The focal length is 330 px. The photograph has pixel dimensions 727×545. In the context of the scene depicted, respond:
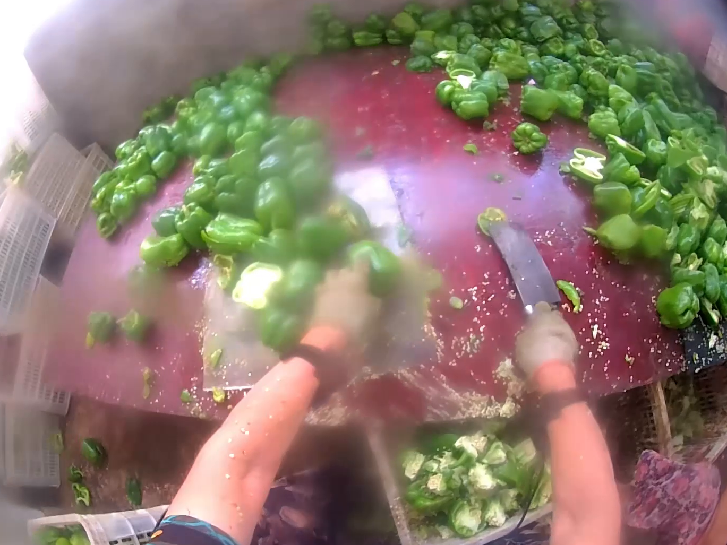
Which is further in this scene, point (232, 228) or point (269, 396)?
point (232, 228)

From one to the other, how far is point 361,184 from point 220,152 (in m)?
0.42

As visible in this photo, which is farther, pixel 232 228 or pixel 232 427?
pixel 232 228

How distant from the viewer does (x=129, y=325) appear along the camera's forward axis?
0.54 m

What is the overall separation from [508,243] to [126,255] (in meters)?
0.86

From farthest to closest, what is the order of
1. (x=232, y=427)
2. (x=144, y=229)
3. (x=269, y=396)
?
(x=144, y=229)
(x=269, y=396)
(x=232, y=427)

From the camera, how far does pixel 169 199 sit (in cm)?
73.2

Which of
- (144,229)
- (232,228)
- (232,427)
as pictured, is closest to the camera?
(232,427)

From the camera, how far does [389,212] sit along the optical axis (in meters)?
0.60

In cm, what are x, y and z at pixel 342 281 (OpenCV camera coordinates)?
(-2.8, 1.2, 44.0)

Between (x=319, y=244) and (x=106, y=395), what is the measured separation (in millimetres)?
594

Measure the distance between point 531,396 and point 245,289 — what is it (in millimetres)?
504

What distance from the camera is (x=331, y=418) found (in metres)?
0.47

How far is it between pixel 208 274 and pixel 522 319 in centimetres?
59.1

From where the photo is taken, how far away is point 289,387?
316mm

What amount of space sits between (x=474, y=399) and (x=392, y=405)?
12.6 centimetres

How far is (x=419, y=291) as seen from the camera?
0.53 m

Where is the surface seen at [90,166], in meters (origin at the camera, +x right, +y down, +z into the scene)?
(-1.153, -0.499, 0.996)

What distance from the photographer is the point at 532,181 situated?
60.1 cm

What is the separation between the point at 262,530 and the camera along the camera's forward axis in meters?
0.27

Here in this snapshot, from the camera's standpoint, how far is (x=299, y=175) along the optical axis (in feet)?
1.97

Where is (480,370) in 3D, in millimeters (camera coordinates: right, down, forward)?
(183, 147, 467)
